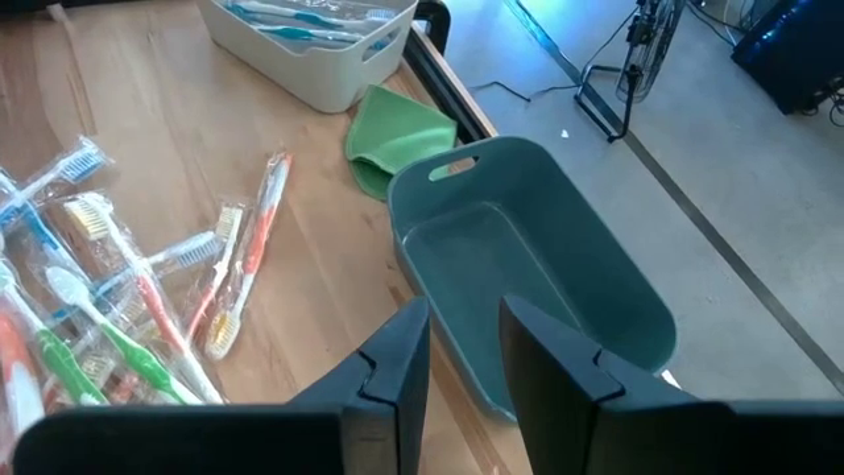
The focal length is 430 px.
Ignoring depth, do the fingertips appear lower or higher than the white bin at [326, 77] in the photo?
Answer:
lower
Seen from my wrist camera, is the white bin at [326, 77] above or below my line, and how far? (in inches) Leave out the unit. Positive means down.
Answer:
-2.2
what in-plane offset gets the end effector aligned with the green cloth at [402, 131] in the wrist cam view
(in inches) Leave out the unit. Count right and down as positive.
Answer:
[-1.5, -0.2]
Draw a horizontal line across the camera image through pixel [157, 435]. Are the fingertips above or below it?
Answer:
above
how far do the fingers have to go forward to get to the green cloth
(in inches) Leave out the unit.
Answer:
12.8
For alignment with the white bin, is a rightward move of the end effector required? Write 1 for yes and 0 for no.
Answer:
0
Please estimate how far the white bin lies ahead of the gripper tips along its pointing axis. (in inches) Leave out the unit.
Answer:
12.1
